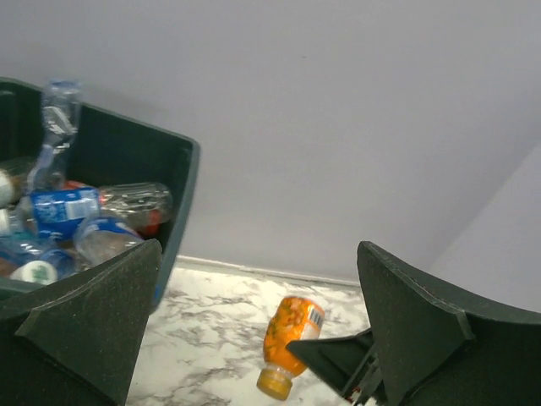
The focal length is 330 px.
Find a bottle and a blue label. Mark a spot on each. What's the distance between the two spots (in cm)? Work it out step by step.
Bottle: at (13, 169), depth ≈ 42.4 cm
Blue label: at (61, 211), depth ≈ 38.9 cm
Gap across the image ≈ 10.0 cm
Depth gap = 42.4 - 38.9 = 3.5 cm
Straight-line distance = sqrt(gap across the image^2 + depth gap^2) = sqrt(10.0^2 + 3.5^2) = 10.6 cm
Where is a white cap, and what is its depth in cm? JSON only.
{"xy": [42, 272], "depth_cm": 29.2}
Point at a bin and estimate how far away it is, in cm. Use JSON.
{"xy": [117, 150], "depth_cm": 48.4}
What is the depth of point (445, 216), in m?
0.873
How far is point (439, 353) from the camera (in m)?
0.076
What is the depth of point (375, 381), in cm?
34.5
